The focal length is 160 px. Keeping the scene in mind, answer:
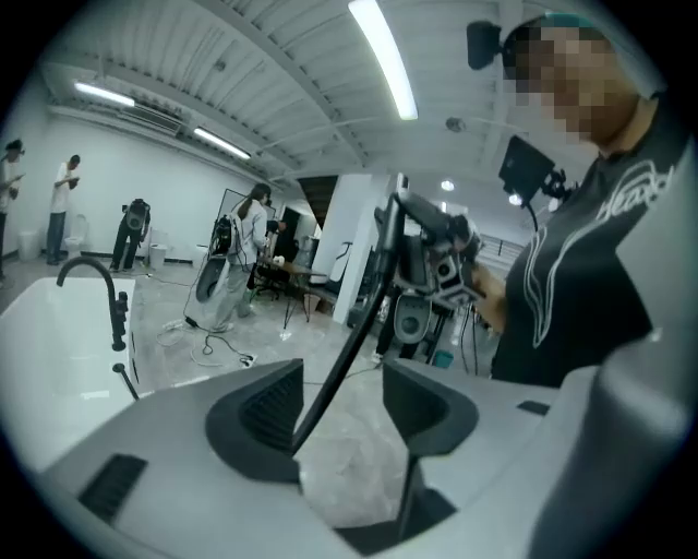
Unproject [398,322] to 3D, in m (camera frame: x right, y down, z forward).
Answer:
(0.468, 0.377, 1.373)

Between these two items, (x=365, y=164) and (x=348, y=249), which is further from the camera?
(x=348, y=249)

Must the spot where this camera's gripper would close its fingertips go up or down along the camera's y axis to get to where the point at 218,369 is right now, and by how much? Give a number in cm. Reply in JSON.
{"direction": "down", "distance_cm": 57.1}

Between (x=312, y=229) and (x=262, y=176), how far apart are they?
7.118ft

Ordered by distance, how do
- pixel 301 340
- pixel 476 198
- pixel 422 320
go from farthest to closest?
pixel 476 198, pixel 301 340, pixel 422 320

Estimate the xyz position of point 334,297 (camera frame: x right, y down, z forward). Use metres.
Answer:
(-0.181, 0.297, 2.712)

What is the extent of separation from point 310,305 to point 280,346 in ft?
3.791

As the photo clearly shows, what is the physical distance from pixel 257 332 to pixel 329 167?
285.0 cm

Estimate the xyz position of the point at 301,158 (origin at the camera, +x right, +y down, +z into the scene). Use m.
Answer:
(-0.868, -2.416, 2.785)

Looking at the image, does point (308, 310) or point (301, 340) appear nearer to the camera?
point (301, 340)

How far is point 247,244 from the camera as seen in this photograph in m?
1.258

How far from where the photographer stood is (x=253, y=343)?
1.337 m

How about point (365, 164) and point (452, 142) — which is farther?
point (365, 164)

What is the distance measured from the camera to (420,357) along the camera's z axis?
195.9cm

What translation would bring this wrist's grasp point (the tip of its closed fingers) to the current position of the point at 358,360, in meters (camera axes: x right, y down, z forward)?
(0.127, 0.782, 1.472)

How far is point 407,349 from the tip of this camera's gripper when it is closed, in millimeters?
1648

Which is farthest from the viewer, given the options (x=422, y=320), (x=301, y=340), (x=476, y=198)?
(x=476, y=198)

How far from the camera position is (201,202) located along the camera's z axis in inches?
105.42

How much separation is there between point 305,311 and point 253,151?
10.901 feet

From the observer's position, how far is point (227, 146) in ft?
6.416

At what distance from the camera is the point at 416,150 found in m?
1.803

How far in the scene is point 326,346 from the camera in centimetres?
170.6

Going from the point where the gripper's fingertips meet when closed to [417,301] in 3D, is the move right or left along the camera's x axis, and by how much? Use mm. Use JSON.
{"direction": "right", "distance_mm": 628}

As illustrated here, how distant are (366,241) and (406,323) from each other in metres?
1.342

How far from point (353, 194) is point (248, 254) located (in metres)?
2.205

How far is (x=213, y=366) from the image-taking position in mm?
889

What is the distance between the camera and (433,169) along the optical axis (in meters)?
1.891
